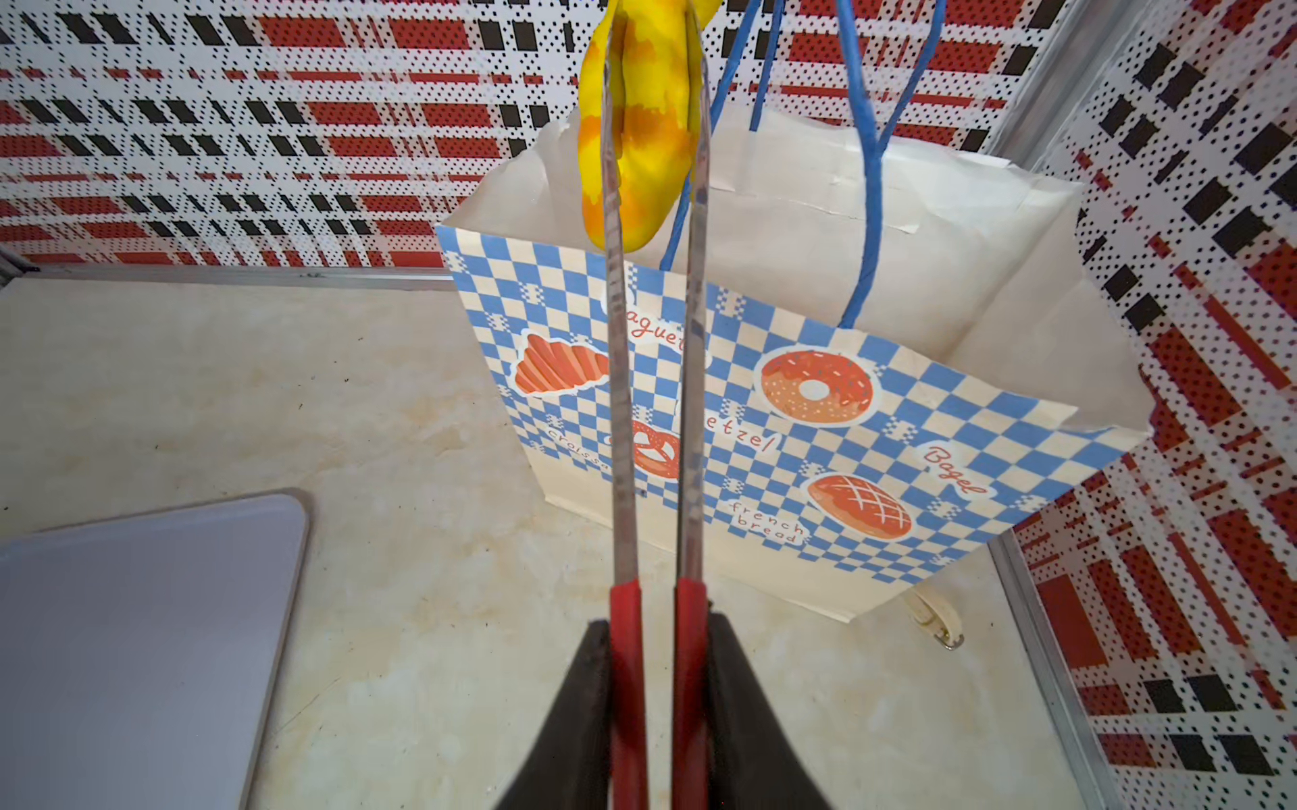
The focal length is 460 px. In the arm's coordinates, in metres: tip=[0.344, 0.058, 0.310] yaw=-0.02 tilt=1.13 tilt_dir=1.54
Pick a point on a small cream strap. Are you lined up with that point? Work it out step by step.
Small cream strap: at (934, 611)
Where the gripper would land if it went straight down: (652, 655)
Error right in the picture ≈ 0.231 m
Error up in the picture ≈ 0.076 m
Picture right, in the arm's axes = (cos(yaw), sin(yaw)) = (cos(-0.02), sin(-0.02)) = (1.000, -0.020)
Picture up, in the arm's axes = (-sin(yaw), cos(yaw)) = (0.020, 1.000)
Move = error right × picture right + error up × picture up = 0.231 × (1.000, -0.020) + 0.076 × (0.020, 1.000) = (0.233, 0.071) m
New position = tip + move = (0.344, 0.058) + (0.233, 0.071) = (0.577, 0.129) m
Length of the move = √(0.233² + 0.071²) = 0.244 m
Lined up (within 0.02 m)? 0.244 ≥ 0.02, so no
